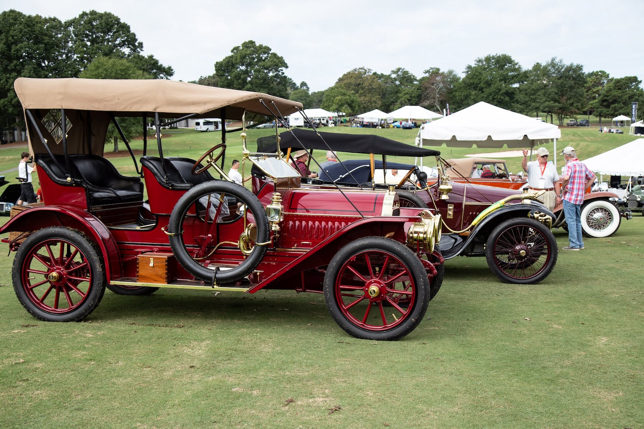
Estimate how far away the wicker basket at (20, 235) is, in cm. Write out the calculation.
Opposite edges: (22, 205), (19, 243)
Real size ≈ 39.4 cm
Size in the image = sqrt((22 - 19)^2 + (243 - 205)^2) = 38 px
Focal length ≈ 530 px
Depth = focal length * real size / size in the image = 530 * 39.4 / 38 = 549.5 cm
